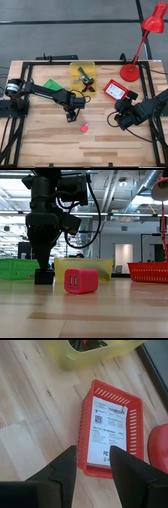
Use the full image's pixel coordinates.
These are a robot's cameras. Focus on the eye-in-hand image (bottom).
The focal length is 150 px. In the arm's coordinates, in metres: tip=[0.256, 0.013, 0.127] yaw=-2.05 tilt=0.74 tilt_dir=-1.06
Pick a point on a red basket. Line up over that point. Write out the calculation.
Red basket: at (135, 434)
Going straight down, the gripper lands at: (44, 456)
Error right in the image ≈ 0.156 m
Error up in the image ≈ 0.042 m
Image right, in the arm's axes = (cos(yaw), sin(yaw)) = (cos(-2.05), sin(-2.05)) = (-0.461, -0.887)
Image up, in the arm's axes = (-sin(yaw), cos(yaw)) = (0.887, -0.461)
Move = error right × image right + error up × image up = 0.156 × (-0.461, -0.887) + 0.042 × (0.887, -0.461) = (-0.035, -0.158) m
Goal = tip + move = (0.256, 0.013) + (-0.035, -0.158) = (0.221, -0.145) m
Length of the move = √((-0.035)² + (-0.158)²) = 0.162 m
Lined up before moving (within 0.02 m)? 0.162 ≥ 0.02, so no
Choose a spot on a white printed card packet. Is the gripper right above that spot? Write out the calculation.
White printed card packet: at (109, 431)
Going straight down, the gripper lands at: (44, 456)
Error right in the image ≈ 0.104 m
Error up in the image ≈ 0.044 m
Image right, in the arm's axes = (cos(yaw), sin(yaw)) = (cos(-2.05), sin(-2.05)) = (-0.461, -0.887)
Image up, in the arm's axes = (-sin(yaw), cos(yaw)) = (0.887, -0.461)
Move = error right × image right + error up × image up = 0.104 × (-0.461, -0.887) + 0.044 × (0.887, -0.461) = (-0.009, -0.113) m
Goal = tip + move = (0.256, 0.013) + (-0.009, -0.113) = (0.247, -0.100) m
Length of the move = √((-0.009)² + (-0.113)²) = 0.113 m
Lined up (within 0.02 m)? 0.113 ≥ 0.02, so no
